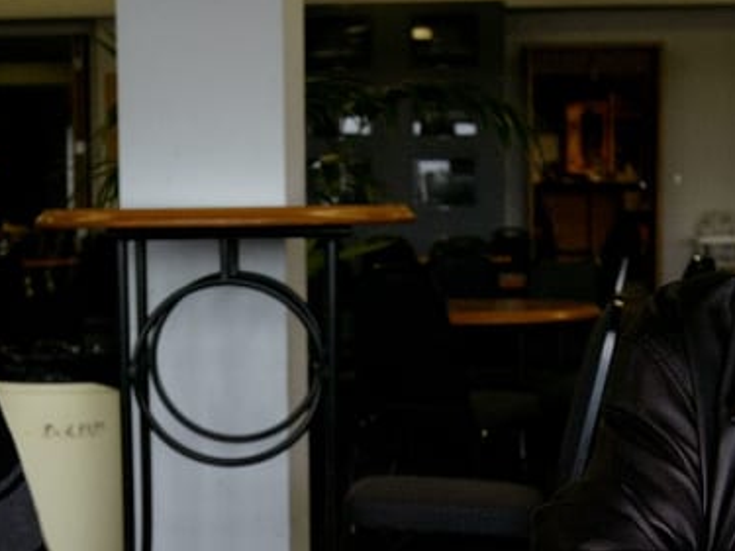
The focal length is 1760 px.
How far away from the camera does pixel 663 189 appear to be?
40.1 ft

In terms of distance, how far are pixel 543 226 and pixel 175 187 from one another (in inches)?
305

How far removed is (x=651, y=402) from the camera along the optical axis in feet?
5.85

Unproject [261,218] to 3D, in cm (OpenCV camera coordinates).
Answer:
(-24, -13, 393)

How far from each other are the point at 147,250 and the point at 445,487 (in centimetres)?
116

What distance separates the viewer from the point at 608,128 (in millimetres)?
12253

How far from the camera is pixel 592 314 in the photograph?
6.62 meters

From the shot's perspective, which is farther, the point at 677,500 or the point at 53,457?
the point at 53,457

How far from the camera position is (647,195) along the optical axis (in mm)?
12250

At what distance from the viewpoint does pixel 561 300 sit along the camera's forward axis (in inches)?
296

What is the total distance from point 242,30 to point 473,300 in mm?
2806

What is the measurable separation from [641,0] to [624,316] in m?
9.81

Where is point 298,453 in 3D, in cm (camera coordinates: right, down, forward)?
(-19, 49, 486)

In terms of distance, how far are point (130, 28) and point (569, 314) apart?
87.5 inches

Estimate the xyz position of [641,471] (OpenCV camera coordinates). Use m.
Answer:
(0.27, 0.19, 1.74)

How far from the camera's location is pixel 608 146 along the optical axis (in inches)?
482

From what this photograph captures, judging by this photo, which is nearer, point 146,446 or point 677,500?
point 677,500

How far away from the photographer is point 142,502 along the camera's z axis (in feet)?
14.3

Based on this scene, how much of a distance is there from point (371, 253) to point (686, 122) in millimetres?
5265

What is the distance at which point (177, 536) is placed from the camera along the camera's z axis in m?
4.79
